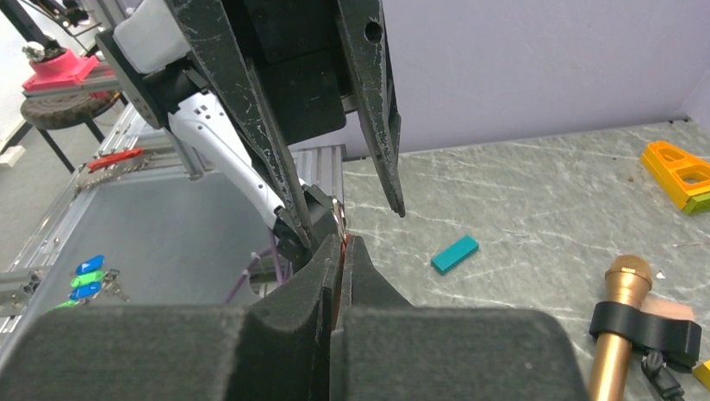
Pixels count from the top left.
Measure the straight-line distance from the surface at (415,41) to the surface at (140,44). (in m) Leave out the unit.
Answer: 0.42
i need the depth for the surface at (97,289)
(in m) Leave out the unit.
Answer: 0.59
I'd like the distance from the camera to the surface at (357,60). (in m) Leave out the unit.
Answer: 0.16
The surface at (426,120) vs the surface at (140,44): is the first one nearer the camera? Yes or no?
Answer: No
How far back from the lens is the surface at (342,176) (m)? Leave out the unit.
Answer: 0.72
